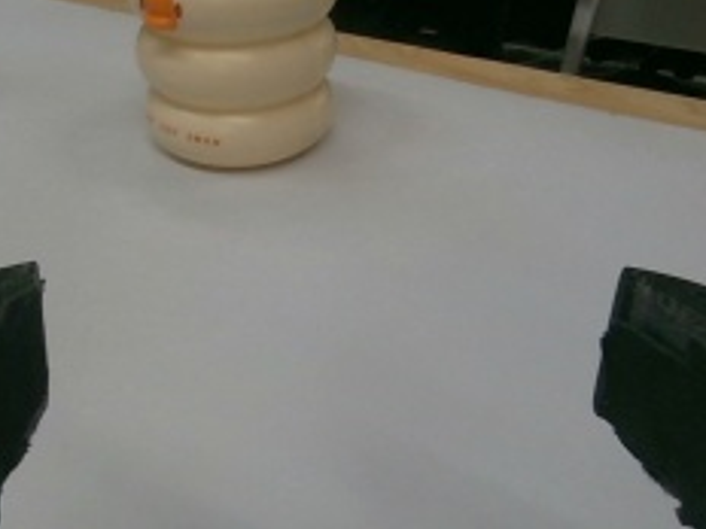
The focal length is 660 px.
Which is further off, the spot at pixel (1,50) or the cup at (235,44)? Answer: spot at pixel (1,50)
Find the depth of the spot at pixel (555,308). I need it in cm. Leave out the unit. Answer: 26.3
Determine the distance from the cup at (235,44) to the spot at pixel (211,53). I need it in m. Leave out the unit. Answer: 0.012
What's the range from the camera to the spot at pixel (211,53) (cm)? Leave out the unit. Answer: 29.3
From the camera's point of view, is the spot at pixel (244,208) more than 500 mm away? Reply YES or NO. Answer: NO
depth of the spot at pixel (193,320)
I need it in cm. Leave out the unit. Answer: 24.4
